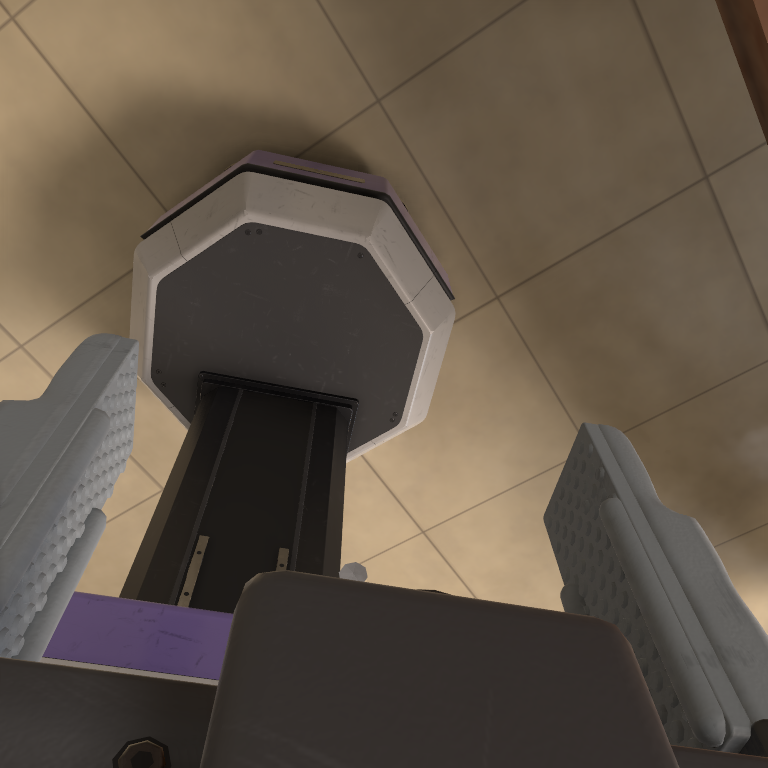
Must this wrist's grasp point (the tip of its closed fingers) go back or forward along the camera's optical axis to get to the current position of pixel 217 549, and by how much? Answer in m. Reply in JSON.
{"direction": "forward", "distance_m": 0.631}

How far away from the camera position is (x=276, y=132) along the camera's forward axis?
1164mm

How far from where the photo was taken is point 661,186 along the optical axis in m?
1.215

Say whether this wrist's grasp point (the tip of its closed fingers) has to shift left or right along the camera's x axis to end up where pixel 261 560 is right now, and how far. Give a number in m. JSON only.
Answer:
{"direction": "left", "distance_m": 0.129}

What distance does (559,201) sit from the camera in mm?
1225

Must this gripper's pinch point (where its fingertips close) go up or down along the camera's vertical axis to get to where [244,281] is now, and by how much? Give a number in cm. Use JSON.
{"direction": "up", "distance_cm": 15.8}

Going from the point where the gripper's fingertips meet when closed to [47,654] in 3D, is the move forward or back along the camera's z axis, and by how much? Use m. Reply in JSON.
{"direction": "forward", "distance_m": 0.265}

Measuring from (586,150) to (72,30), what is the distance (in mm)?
829

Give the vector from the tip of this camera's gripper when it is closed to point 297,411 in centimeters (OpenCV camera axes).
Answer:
(-12.3, 3.0, 91.2)

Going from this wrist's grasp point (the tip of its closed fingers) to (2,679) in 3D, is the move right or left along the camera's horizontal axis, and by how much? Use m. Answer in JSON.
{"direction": "left", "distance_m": 0.029}

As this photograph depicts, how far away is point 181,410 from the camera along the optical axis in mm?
1126

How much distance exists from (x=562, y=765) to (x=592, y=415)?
1.449 metres

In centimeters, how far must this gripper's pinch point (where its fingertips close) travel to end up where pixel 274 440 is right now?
85.0

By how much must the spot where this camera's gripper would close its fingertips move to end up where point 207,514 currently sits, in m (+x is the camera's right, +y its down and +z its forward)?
(-0.200, 0.141, 0.676)

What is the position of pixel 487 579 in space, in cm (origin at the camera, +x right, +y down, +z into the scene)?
(23.9, 45.1, 164.7)

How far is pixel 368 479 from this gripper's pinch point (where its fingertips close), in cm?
136.0

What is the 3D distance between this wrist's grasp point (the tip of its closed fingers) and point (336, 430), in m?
0.900

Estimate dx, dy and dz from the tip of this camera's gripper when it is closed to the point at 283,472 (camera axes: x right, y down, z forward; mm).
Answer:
(-125, 104, 776)

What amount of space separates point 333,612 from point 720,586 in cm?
8.8

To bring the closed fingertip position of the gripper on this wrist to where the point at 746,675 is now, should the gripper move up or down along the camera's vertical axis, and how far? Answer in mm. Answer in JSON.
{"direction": "down", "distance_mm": 29}
